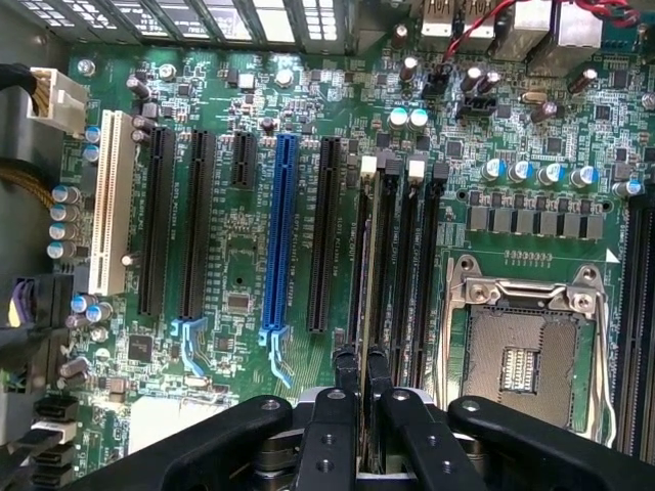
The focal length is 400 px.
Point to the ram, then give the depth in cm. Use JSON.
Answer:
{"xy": [366, 255], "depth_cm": 18.9}

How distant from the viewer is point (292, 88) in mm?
195

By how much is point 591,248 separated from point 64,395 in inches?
10.48

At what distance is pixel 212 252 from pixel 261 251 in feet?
0.080

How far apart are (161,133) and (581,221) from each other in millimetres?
198

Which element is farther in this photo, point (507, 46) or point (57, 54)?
point (57, 54)

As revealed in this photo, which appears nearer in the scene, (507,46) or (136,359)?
(507,46)

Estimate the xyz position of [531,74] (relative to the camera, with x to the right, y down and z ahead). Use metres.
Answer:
(0.096, -0.082, 0.187)

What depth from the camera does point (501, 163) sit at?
0.182 meters

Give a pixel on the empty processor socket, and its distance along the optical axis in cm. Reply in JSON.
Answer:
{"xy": [526, 358], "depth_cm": 18.6}

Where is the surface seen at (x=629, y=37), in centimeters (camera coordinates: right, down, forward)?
(13.8, -9.7, 18.2)

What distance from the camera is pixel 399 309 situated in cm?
18.8

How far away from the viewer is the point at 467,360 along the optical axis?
18.8 cm

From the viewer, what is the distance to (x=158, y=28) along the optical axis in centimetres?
18.5

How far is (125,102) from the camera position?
7.85 inches

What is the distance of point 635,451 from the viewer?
0.600ft

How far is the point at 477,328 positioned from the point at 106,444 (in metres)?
0.192

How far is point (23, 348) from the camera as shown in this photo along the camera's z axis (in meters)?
0.144
